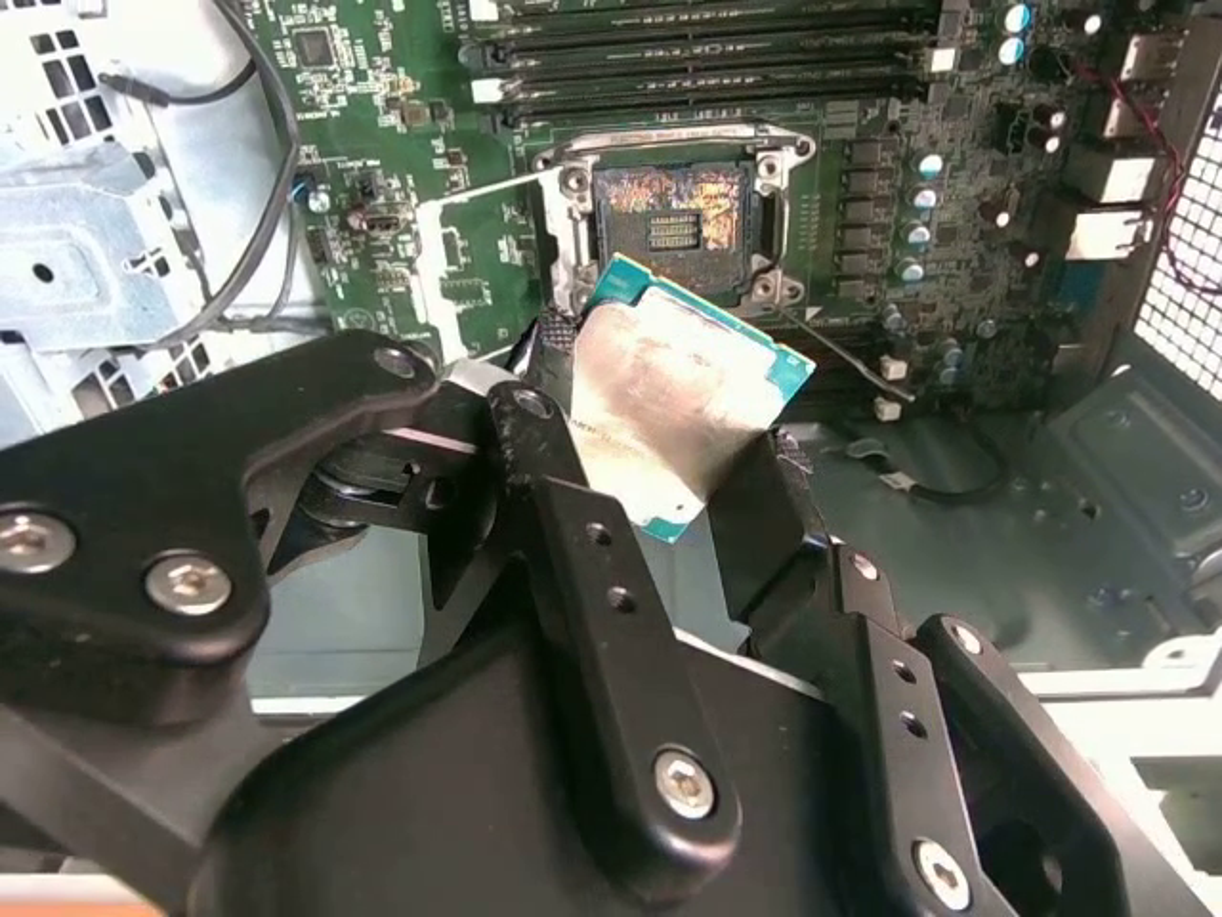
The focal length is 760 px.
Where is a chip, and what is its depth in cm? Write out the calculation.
Location: (669, 392)
Opposite edges: (570, 354), (735, 450)
Span in the image = √((735 - 570)² + (450 - 354)²) = 191 px
True span ≈ 3.7 cm
Distance = focal length × true span / span in the image = 760 × 3.7 / 191 = 14.7 cm
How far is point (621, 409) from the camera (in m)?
0.144
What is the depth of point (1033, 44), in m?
0.251
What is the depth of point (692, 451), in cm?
14.8
